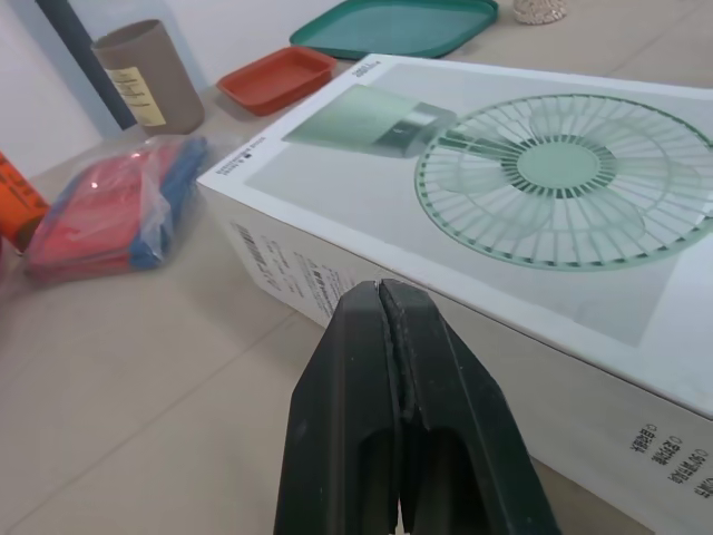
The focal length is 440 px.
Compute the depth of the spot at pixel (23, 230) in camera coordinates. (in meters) Estimated at 0.35m.
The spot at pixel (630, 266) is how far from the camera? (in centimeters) Depth: 13cm.
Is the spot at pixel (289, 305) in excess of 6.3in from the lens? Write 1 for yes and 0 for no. 1
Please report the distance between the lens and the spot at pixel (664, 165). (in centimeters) Close to 15cm.
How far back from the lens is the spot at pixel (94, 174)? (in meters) Roughly 0.38m.
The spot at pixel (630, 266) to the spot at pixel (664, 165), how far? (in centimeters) 5cm
